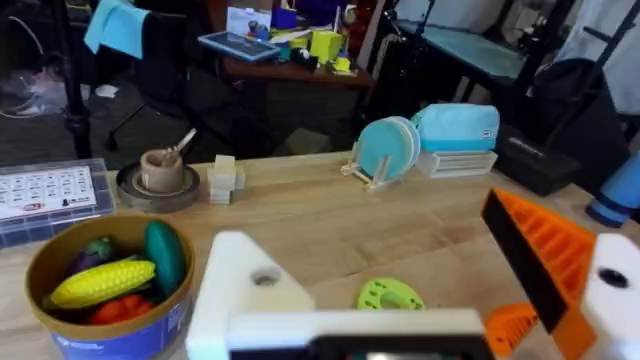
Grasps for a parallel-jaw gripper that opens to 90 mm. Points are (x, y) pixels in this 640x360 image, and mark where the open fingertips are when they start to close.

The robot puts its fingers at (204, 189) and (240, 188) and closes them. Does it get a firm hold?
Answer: Yes

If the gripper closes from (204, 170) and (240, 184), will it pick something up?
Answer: No

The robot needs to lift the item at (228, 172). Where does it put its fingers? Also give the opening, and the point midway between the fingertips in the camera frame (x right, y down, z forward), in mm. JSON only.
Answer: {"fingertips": [[197, 185], [245, 184]], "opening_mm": 75, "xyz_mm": [-154, 2, 586]}

